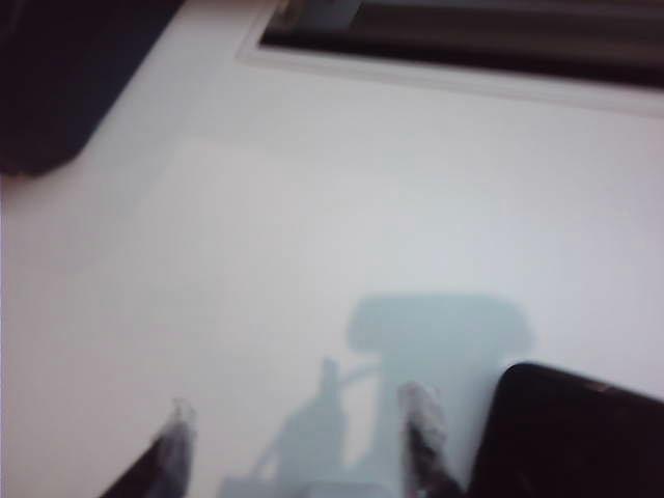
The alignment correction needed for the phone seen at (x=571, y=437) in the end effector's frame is 101 millimetres to the right and 83 millimetres down.
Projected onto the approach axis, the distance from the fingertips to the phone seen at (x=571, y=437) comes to 62 millimetres.
